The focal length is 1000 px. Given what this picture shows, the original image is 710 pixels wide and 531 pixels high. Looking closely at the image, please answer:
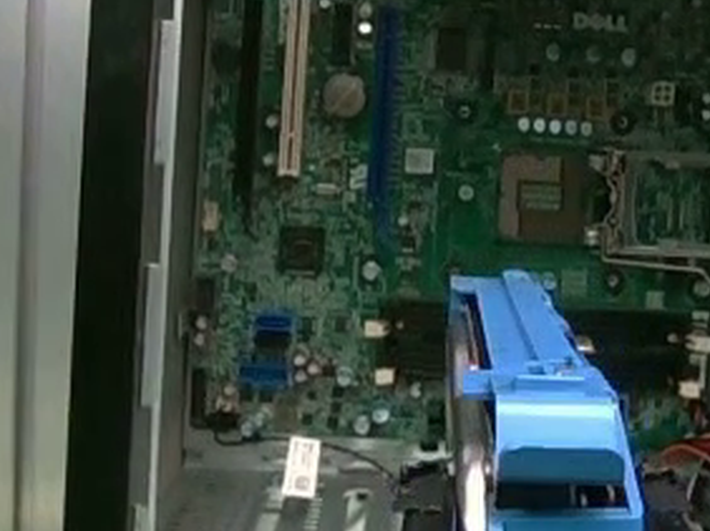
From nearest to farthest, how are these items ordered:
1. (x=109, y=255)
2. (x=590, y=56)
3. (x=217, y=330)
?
(x=109, y=255)
(x=590, y=56)
(x=217, y=330)

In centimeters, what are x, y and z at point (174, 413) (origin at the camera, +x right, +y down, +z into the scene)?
(-7.8, 6.4, 46.0)

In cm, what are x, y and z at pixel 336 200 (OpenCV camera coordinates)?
(-0.8, -3.1, 46.3)

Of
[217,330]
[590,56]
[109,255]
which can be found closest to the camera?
[109,255]

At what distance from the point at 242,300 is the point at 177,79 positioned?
175 millimetres

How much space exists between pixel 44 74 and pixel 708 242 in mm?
321

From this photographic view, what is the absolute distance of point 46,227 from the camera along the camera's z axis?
19.32 inches

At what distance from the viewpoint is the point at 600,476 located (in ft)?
0.454

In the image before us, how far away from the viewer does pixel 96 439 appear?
12.65 inches

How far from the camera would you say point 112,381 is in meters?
0.319

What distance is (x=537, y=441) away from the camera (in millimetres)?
138

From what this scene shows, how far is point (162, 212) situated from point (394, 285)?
17.0cm

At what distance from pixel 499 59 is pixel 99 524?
25.9 centimetres

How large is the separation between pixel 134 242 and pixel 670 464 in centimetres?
28.2

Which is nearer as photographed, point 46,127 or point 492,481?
point 492,481

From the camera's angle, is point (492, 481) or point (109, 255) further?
point (109, 255)

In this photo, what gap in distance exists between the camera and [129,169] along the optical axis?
12.26 inches

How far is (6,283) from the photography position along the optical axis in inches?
19.50

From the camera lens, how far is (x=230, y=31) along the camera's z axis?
45.5cm

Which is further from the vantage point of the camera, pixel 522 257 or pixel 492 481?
pixel 522 257

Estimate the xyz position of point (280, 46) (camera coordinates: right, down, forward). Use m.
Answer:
(-0.034, -0.100, 0.454)

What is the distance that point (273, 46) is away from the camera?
0.455 m

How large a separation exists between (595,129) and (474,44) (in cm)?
6.9
